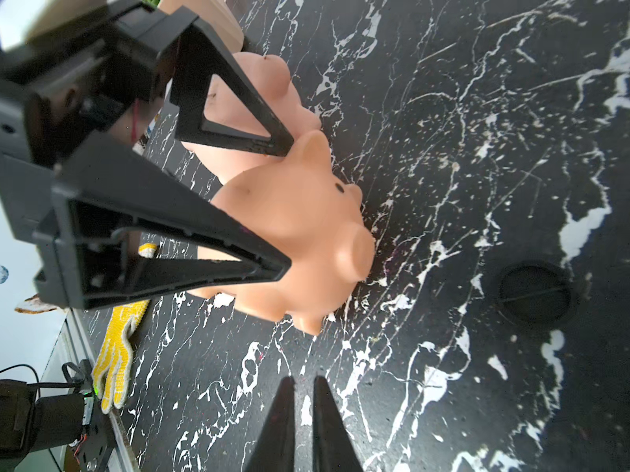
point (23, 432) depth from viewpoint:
31.8cm
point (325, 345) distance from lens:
20.8cm
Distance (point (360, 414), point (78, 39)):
22.3cm
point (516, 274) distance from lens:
15.5cm
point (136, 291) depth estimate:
9.1cm
